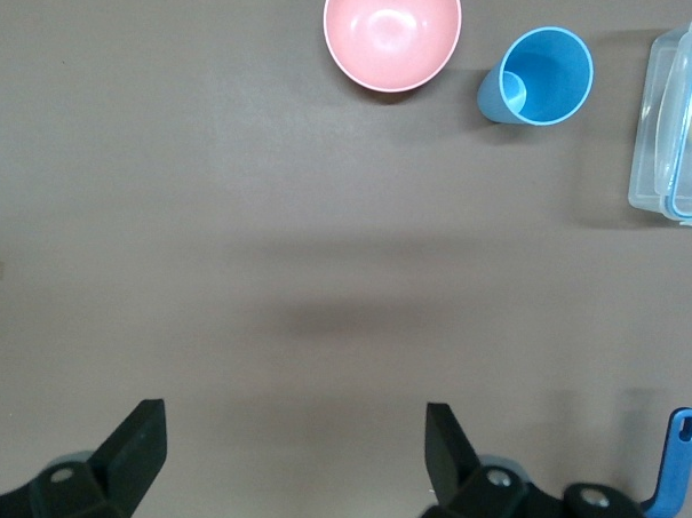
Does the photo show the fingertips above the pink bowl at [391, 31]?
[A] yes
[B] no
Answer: [B] no
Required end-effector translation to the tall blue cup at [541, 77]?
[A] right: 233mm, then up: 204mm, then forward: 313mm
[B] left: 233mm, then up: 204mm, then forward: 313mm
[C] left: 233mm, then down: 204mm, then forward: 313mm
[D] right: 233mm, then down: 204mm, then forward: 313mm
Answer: [A] right: 233mm, then up: 204mm, then forward: 313mm
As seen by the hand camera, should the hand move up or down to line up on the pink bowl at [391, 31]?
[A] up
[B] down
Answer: [A] up
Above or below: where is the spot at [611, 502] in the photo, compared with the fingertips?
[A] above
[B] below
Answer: [B] below
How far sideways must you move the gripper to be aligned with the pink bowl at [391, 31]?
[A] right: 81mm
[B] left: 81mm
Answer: [A] right: 81mm
